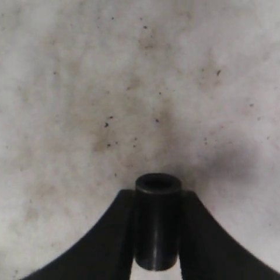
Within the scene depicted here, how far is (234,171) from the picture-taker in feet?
0.397

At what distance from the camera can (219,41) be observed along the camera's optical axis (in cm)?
10.6

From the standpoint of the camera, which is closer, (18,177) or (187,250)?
(187,250)

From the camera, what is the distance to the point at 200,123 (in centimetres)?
11.7

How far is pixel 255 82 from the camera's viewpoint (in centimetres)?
10.9

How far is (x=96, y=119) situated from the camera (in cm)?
12.2

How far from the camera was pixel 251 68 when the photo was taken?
0.107 meters

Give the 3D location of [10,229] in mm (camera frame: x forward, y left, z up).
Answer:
(143, 61, -42)

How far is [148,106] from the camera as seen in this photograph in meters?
0.117

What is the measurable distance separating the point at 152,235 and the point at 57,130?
0.059 m

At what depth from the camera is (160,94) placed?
0.378 ft

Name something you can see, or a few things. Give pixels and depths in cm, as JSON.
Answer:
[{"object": "sleeve", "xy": [157, 234], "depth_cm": 10.4}]

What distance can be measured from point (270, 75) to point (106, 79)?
0.211 ft

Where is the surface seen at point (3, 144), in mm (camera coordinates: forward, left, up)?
(130, 60, -2)

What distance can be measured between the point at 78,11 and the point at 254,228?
116 mm

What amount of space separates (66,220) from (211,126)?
79mm

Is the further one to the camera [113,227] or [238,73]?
[238,73]

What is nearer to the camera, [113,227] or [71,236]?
[113,227]
